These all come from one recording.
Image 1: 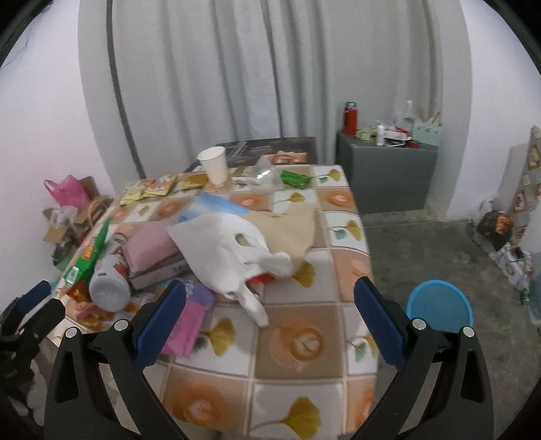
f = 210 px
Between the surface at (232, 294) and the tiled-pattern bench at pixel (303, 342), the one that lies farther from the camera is the surface at (232, 294).
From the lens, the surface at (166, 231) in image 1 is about twenty-nine centimetres away.
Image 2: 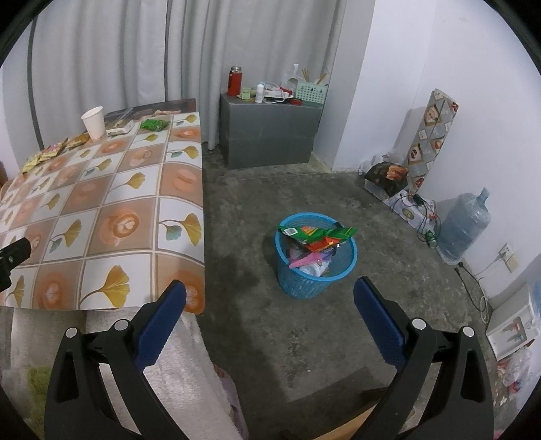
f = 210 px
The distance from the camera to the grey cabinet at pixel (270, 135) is one hundred eleven centimetres.
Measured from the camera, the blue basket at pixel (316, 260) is fifty centimetres away.
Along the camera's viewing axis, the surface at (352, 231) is fifty-four centimetres out.
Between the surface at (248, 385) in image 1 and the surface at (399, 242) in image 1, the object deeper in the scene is the surface at (399, 242) in image 1.
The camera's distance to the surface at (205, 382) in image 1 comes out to seventeen centimetres.
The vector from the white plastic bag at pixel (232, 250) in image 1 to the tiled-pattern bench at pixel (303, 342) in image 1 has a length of fourteen centimetres.
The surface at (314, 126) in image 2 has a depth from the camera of one hundred sixteen centimetres.
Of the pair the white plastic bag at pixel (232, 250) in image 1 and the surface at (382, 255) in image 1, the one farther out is the surface at (382, 255) in image 1.
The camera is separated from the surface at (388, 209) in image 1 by one hundred seven centimetres.
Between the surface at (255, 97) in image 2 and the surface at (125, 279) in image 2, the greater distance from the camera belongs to the surface at (255, 97) in image 2.
